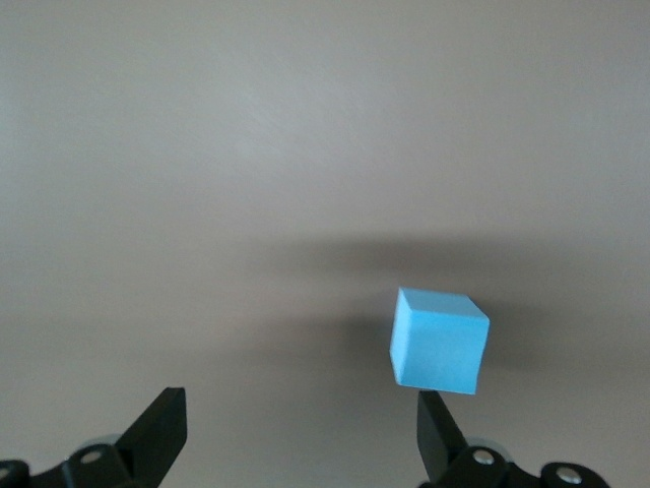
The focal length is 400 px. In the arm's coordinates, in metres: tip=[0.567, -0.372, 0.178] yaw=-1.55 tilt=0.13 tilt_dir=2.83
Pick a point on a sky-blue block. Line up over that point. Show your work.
Sky-blue block: at (439, 340)
Spot straight below the gripper: (324, 282)
Gap right in the image ≈ 0.078 m
Gap up in the image ≈ -0.017 m
Image right, in the arm's axes = (cos(yaw), sin(yaw)) = (cos(-1.55), sin(-1.55)) = (0.021, -1.000)
Image up, in the arm's axes = (-sin(yaw), cos(yaw)) = (1.000, 0.021)
Move = gap right · image right + gap up · image up = 0.078 · (0.021, -1.000) + (-0.017) · (1.000, 0.021) = (-0.015, -0.078) m
Goal = tip + move = (0.567, -0.372) + (-0.015, -0.078) = (0.552, -0.450) m
Distance to move = √((-0.015)² + (-0.078)²) = 0.079 m
Lined up to begin with (within 0.02 m)? 0.079 ≥ 0.02, so no
